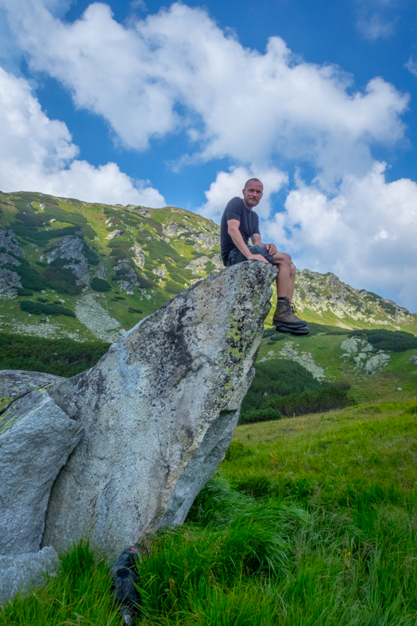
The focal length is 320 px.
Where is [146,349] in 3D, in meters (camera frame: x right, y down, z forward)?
(-0.96, 0.57, 5.01)

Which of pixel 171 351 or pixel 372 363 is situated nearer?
pixel 171 351

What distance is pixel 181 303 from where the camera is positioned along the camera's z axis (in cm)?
506

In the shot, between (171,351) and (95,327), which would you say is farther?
(95,327)

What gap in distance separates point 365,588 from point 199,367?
288 cm

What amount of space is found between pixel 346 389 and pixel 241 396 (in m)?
44.8

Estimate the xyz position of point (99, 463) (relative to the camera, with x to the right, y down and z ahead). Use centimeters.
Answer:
(-155, 214, 459)

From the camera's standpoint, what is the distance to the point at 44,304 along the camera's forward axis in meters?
69.2

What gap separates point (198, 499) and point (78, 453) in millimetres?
2096

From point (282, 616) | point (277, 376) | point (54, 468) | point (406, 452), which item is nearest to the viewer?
point (282, 616)

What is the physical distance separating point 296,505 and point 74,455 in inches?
139

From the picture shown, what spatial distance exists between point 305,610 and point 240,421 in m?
27.8

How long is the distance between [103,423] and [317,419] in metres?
17.0

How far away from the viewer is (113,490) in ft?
14.4

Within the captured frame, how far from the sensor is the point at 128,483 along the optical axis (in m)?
4.39

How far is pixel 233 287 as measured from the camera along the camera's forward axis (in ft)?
15.9

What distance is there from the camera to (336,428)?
12.9 m

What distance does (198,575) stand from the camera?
3.07 m

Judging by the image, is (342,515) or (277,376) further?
(277,376)

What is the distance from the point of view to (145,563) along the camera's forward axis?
3240mm

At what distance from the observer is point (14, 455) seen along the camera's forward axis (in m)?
4.14

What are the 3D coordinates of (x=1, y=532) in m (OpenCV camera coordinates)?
(-2.61, 2.77, 4.07)

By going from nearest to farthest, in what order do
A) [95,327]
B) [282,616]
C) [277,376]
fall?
[282,616], [277,376], [95,327]
